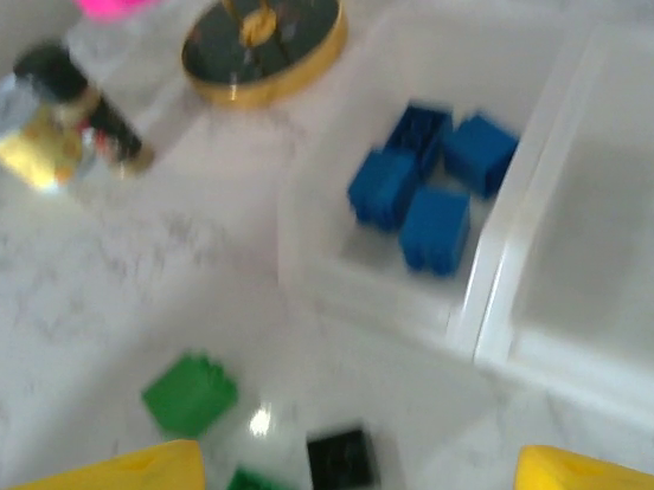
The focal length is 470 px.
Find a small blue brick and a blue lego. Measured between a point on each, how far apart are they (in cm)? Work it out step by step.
Small blue brick: at (382, 189), depth ≈ 28.4 cm
Blue lego: at (436, 225), depth ≈ 26.3 cm
Offset in the image plane ≈ 3.8 cm
Depth offset = 28.4 − 26.3 = 2.1 cm
Total distance = √(offset in the image plane² + depth offset²) = √(3.8² + 2.1²) = 4.3 cm
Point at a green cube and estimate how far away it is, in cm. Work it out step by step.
Location: (188, 397)
Opposite edges: (168, 371), (213, 421)
Span in the image = √((213 − 168)² + (421 − 371)²) = 67 px
True span ≈ 4.0 cm
Depth = focal length × true span / span in the image = 470 × 4.0 / 67 = 28.1 cm
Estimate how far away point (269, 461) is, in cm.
26.5
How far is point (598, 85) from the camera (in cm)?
23.1
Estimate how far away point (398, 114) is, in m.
0.32
